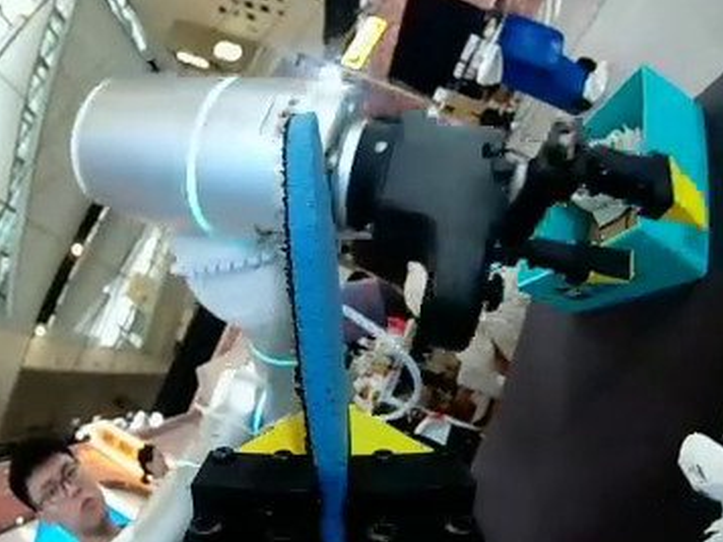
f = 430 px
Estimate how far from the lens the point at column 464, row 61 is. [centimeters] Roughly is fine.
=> 616
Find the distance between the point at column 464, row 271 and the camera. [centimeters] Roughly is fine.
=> 19
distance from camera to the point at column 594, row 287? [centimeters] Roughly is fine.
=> 62
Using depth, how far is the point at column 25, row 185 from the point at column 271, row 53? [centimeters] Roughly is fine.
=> 456
